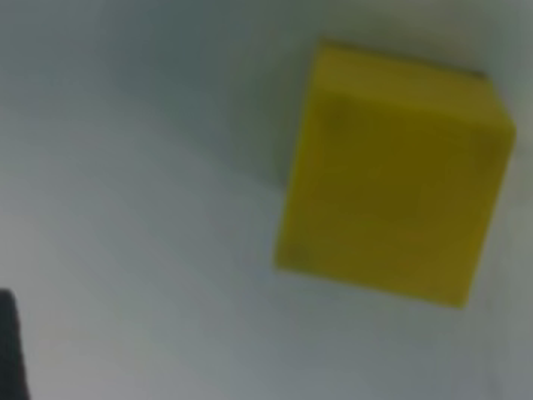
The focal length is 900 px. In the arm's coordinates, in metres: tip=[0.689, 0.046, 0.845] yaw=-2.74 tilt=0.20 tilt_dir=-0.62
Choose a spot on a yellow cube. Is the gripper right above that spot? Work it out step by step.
Yellow cube: pixel (394, 176)
Where the gripper would land: (371, 239)
Offset right in the image ≈ 0.004 m
Offset up in the image ≈ 0.011 m
Image right, in the arm's axes = (cos(yaw), sin(yaw)) = (cos(-2.74), sin(-2.74)) = (-0.920, -0.391)
Image up, in the arm's axes = (-sin(yaw), cos(yaw)) = (0.391, -0.920)
Move = offset right × image right + offset up × image up = 0.004 × (-0.920, -0.391) + 0.011 × (0.391, -0.920) = (0.001, -0.012) m
New position = tip + move = (0.689, 0.046) + (0.001, -0.012) = (0.690, 0.034) m
Length of the move = √(0.001² + (-0.012)²) = 0.012 m
Lined up (within 0.02 m)? 0.012 < 0.02, so yes
